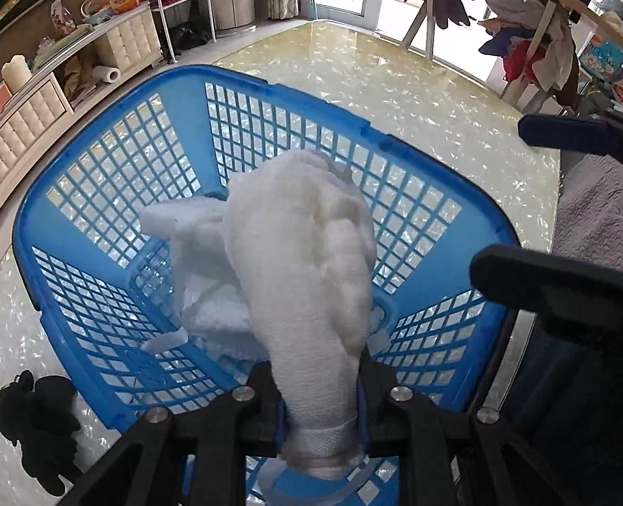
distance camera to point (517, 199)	28.9 centimetres
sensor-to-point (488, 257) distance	6.0 centimetres
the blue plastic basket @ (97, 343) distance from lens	10.9 centimetres
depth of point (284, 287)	8.1 centimetres
